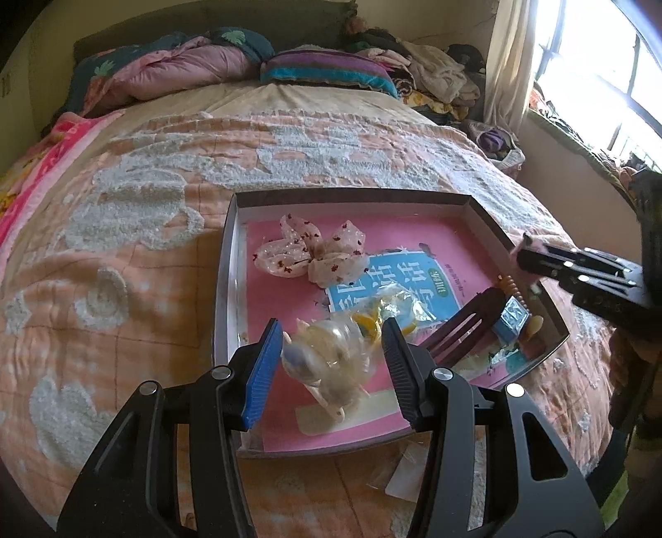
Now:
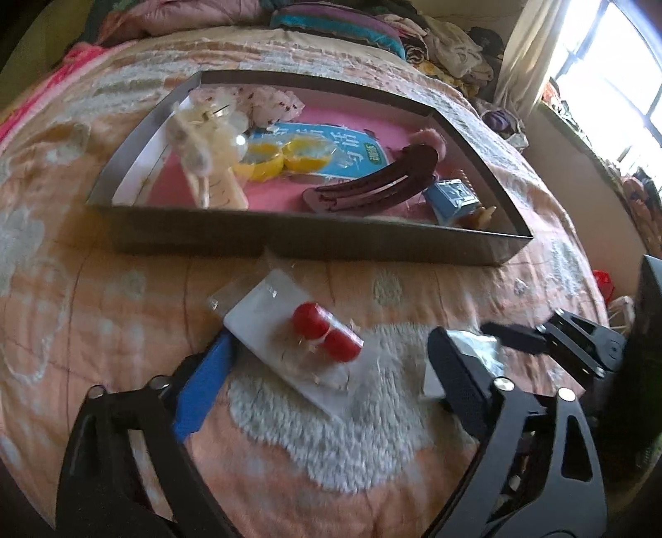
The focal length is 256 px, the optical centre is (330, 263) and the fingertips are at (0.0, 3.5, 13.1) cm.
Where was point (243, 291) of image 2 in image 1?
[392, 467]
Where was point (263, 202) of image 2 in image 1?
[379, 384]
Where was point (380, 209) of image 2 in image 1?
[462, 355]
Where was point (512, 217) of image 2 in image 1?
[555, 321]
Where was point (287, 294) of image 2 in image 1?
[423, 459]
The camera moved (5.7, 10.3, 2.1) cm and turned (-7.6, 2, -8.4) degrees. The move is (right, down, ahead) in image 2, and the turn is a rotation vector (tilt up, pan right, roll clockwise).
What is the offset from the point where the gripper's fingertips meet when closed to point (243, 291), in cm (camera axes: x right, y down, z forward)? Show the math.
Same point in image 1: (392, 467)
Lens distortion: too large to triangulate
Estimated depth ≈ 12.1 cm
Right of the camera ≈ -4.3 cm
Down from the camera ≈ 1.4 cm
Offset = (right, down, depth) − fingertips = (-4.3, 1.4, 12.1) − (0.0, 3.5, 13.1) = (-4.3, -2.1, -1.0) cm
Between the fingers? no
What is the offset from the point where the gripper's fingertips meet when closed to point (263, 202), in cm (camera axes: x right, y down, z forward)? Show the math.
Same point in image 1: (379, 384)
Lens distortion: too large to triangulate
Estimated depth ≈ 15.5 cm
Right of the camera ≈ -4.3 cm
Down from the camera ≈ -3.9 cm
Offset = (right, down, depth) − fingertips = (-4.3, -3.9, 15.5) − (0.0, 3.5, 13.1) = (-4.3, -7.4, 2.4) cm
Between the fingers? no
